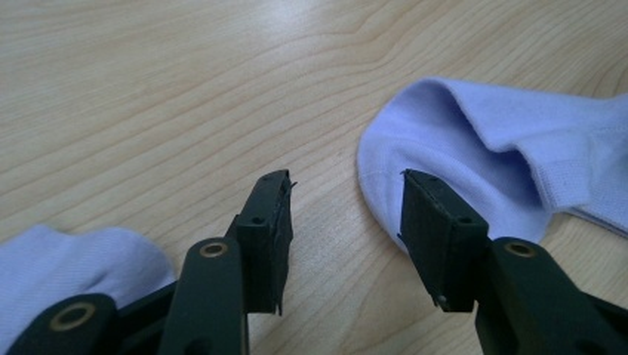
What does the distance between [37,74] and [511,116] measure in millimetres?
220

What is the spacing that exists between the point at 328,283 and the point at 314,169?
4.7 centimetres

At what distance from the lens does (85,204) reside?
0.411 ft

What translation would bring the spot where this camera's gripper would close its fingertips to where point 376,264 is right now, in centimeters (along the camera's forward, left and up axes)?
(0.7, -1.4, -2.5)

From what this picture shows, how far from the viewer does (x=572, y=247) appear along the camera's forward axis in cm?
12.7

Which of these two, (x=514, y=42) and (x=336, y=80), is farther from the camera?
(x=514, y=42)

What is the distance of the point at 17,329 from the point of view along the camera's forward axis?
0.264 feet

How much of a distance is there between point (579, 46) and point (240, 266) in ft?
0.744

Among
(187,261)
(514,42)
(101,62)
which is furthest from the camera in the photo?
(514,42)

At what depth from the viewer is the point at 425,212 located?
82 mm

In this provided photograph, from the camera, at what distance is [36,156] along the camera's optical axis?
0.440 feet

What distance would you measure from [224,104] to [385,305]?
4.40 inches

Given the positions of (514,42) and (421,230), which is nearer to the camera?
(421,230)

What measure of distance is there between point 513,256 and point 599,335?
1.9 centimetres

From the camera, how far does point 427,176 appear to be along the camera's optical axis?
0.304ft

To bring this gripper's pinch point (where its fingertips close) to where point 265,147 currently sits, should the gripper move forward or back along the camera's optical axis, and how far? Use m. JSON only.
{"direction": "forward", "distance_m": 0.029}

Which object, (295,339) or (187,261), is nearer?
(187,261)

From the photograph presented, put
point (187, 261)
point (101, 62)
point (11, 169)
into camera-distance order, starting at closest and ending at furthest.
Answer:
point (187, 261), point (11, 169), point (101, 62)

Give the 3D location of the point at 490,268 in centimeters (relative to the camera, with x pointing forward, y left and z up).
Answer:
(6.7, -3.7, -1.9)

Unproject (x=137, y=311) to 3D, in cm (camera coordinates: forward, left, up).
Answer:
(6.3, 3.5, -2.7)

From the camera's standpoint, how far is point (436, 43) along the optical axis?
0.179 m

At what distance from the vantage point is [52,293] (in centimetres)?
9.1

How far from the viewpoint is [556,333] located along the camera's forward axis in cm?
4.9

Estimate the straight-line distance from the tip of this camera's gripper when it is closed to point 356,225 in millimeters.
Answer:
19

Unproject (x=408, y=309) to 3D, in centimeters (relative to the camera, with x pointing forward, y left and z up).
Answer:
(11.3, -3.3, -4.7)

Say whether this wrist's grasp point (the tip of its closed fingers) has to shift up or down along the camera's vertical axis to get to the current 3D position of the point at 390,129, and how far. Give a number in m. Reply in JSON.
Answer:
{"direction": "up", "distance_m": 0.028}

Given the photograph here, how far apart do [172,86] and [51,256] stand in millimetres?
88
